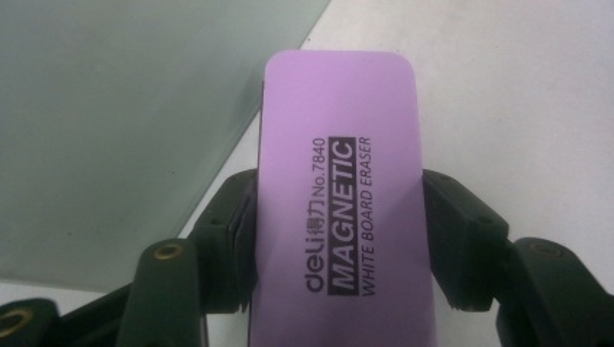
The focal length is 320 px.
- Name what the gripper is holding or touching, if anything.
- A whiteboard eraser
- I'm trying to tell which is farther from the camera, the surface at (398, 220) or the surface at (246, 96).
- The surface at (246, 96).
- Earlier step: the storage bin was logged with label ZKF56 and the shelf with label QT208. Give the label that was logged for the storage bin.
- ZKF56
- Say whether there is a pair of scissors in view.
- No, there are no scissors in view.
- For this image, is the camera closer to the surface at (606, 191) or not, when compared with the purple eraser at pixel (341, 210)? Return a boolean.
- False
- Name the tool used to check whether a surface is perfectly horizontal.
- A spirit level
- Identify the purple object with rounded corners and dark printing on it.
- It is a magnetic whiteboard eraser.
